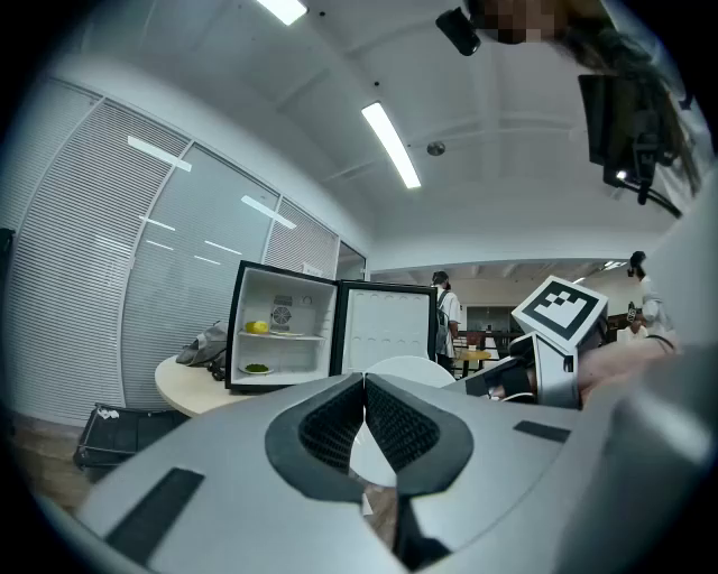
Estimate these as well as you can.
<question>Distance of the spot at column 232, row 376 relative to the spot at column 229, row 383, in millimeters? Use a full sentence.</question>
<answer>The Euclidean distance from the spot at column 229, row 383 to the spot at column 232, row 376 measures 31mm.</answer>
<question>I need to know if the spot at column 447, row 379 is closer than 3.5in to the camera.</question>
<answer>No</answer>
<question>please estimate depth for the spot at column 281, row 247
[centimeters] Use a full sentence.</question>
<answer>The spot at column 281, row 247 lies at roughly 177.5cm from the camera.</answer>
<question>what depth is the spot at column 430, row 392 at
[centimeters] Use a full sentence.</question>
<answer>The spot at column 430, row 392 is at a depth of 7.6cm.</answer>
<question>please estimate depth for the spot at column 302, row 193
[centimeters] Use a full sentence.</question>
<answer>From the lens, the spot at column 302, row 193 is about 199.6cm away.</answer>
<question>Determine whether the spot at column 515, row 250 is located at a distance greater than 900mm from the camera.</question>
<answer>Yes</answer>
